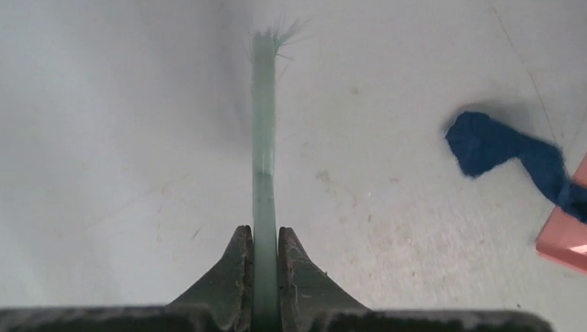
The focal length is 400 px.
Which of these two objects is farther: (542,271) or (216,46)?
(542,271)

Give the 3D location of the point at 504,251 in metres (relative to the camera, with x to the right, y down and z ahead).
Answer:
(0.173, 0.071, 0.327)

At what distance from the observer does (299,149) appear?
0.320m

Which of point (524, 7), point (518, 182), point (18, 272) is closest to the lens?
point (524, 7)

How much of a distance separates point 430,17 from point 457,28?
0.021 m

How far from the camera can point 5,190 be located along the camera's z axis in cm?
34.6

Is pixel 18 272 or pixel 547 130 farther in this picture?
pixel 18 272

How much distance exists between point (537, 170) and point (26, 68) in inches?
16.52

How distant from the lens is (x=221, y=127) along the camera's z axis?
0.321m

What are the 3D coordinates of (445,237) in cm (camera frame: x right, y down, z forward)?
(12.4, 5.9, 32.8)

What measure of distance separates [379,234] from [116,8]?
0.912 ft

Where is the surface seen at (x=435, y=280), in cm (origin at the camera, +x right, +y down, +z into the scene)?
(12.1, 9.8, 33.6)

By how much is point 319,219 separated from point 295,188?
0.110 ft

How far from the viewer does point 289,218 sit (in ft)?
1.092

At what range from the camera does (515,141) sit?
30.8 centimetres

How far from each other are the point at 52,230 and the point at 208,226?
150mm

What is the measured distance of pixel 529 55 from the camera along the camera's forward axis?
0.295 meters

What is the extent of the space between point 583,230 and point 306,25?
27.1cm

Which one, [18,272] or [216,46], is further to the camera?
[18,272]

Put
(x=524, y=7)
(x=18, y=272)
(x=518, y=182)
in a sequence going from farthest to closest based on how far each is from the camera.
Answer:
(x=18, y=272)
(x=518, y=182)
(x=524, y=7)

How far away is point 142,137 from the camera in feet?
1.071

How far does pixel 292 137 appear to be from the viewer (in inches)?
12.54

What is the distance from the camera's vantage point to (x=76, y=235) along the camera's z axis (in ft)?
1.148
